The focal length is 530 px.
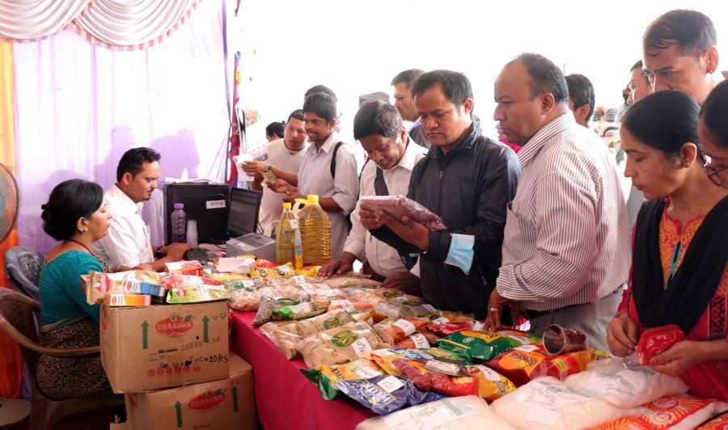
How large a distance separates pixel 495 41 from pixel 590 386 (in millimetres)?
4565

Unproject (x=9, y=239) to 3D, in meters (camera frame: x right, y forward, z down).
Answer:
(-2.61, 3.89, 0.18)

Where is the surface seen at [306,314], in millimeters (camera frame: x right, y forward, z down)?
(-211, 1953, 370)

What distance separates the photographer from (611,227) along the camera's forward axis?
1.67 m

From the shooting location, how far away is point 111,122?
15.2 feet

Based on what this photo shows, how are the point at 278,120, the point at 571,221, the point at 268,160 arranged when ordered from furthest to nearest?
the point at 278,120
the point at 268,160
the point at 571,221

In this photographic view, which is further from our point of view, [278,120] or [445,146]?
[278,120]

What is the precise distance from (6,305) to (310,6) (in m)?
5.48

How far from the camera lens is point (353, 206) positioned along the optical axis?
357 cm

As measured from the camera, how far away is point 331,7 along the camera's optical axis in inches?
276

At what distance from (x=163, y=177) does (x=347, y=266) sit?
289cm

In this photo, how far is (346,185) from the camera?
11.7 ft

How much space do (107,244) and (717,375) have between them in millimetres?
3322

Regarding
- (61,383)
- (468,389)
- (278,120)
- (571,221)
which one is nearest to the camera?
(468,389)

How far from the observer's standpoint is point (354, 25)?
7.17 m

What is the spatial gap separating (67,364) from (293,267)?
116cm

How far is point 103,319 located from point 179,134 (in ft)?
11.5

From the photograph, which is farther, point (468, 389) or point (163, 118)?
point (163, 118)

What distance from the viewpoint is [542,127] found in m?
1.77

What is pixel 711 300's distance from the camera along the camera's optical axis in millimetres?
1141

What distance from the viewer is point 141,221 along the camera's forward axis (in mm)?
3672

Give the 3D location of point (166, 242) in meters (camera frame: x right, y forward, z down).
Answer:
(-1.54, 4.12, 0.22)

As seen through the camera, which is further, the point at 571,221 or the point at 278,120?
the point at 278,120
